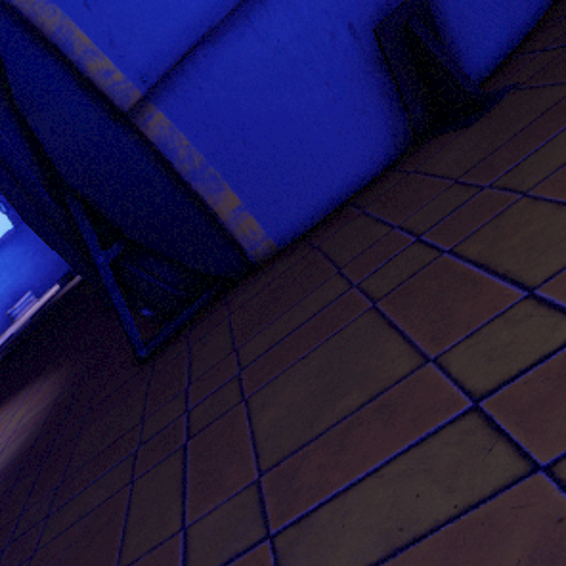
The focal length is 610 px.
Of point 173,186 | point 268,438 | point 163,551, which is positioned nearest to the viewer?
point 163,551

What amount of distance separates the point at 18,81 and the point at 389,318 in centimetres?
392

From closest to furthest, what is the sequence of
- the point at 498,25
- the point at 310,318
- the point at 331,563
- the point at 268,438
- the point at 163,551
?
the point at 331,563 → the point at 163,551 → the point at 268,438 → the point at 310,318 → the point at 498,25

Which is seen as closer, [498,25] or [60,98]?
[60,98]

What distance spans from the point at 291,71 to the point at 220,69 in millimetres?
541

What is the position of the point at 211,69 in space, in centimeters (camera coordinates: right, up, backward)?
(-59, 156, -506)

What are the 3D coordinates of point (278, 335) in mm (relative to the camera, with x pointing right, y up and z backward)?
(-49, -363, -4060)

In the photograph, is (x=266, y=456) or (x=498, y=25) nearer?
(x=266, y=456)

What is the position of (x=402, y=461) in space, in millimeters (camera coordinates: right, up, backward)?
(414, -640, -2174)

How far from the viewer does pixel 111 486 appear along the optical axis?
3.69 metres

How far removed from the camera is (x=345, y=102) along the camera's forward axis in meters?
5.39

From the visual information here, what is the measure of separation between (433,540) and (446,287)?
156 cm

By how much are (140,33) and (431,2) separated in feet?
7.39

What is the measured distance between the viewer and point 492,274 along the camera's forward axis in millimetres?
2959

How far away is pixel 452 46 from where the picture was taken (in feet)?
18.8

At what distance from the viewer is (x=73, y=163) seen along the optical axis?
5427 millimetres

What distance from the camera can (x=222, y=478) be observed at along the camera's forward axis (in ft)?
9.40

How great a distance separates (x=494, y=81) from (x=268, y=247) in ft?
7.26

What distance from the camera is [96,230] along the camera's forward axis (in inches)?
231

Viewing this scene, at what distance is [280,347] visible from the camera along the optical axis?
3.86m

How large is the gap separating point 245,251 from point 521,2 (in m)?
3.05

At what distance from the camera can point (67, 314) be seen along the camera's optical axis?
15.9 m

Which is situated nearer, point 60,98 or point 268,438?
point 268,438
